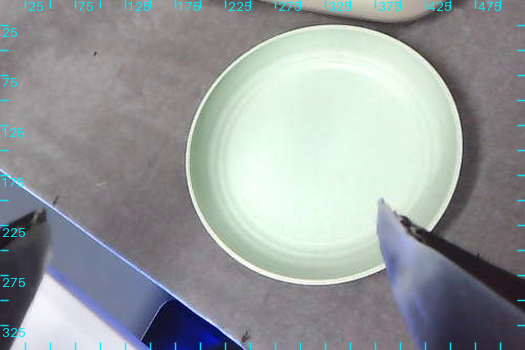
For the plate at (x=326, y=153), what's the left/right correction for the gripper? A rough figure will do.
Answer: The left/right gap between the gripper fingers and the plate at (x=326, y=153) measures 3 inches to the right.
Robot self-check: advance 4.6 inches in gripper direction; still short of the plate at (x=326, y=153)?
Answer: Yes
